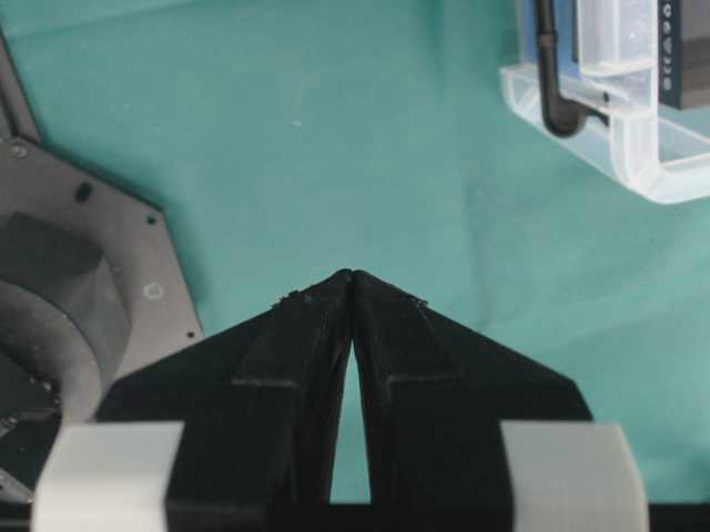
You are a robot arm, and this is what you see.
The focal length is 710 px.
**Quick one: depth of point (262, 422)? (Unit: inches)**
Approx. 3.5 inches

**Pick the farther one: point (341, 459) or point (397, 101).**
Point (341, 459)

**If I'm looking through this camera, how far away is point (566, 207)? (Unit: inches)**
Approx. 18.3 inches

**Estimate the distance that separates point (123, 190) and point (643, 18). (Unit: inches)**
Approx. 11.2 inches

